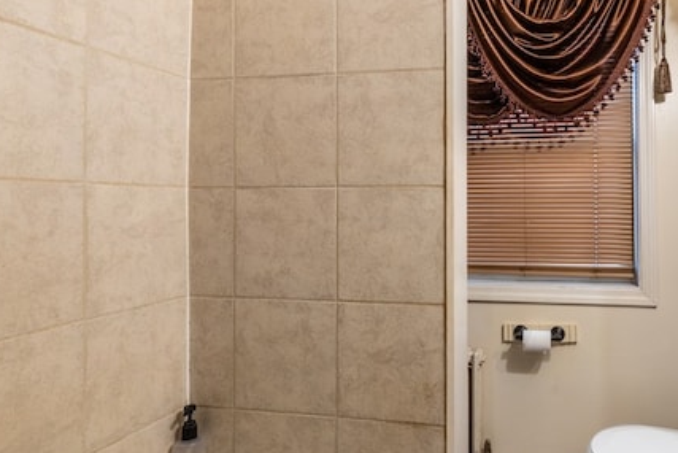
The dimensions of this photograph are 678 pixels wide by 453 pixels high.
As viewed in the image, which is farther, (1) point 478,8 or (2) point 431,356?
(1) point 478,8

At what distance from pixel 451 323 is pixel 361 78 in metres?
0.54

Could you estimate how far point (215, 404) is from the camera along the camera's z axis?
1327 millimetres

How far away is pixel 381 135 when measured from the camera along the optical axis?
1201 mm

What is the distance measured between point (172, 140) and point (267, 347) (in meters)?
0.49

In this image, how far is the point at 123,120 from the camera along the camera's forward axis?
1.14 metres

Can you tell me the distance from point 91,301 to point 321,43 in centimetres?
67

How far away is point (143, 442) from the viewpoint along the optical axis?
3.97 ft

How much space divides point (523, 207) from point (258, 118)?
1488 millimetres

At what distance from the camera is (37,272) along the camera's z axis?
0.96 meters

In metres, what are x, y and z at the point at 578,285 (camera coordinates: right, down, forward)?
(0.99, 0.24, 2.34)

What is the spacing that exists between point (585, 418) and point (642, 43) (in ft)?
4.90

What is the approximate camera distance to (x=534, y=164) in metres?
2.38

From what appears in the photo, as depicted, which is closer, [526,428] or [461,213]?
[461,213]

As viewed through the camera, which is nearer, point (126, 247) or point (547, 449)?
point (126, 247)

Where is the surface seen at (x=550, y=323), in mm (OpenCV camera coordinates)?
(861, 395, 2312)

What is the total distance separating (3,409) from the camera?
35.9 inches

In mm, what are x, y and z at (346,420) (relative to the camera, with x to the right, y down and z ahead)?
(19, 409, 1233)

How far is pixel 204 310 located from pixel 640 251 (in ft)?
5.72

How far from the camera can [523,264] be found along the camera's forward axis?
2427 mm

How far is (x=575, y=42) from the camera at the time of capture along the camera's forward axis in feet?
7.08
